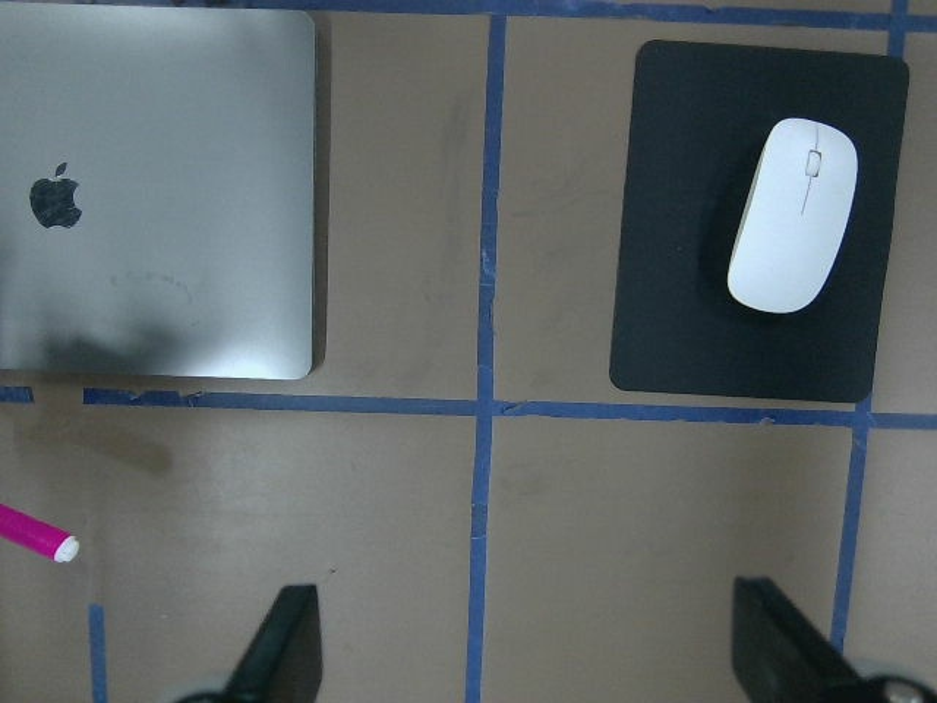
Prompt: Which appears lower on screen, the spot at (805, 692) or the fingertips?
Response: the spot at (805, 692)

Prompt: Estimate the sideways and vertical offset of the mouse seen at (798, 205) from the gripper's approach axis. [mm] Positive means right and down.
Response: 175, -115

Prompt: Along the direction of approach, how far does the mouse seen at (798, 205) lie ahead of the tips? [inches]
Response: 9.7

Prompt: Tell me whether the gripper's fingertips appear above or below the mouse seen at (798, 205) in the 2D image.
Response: below

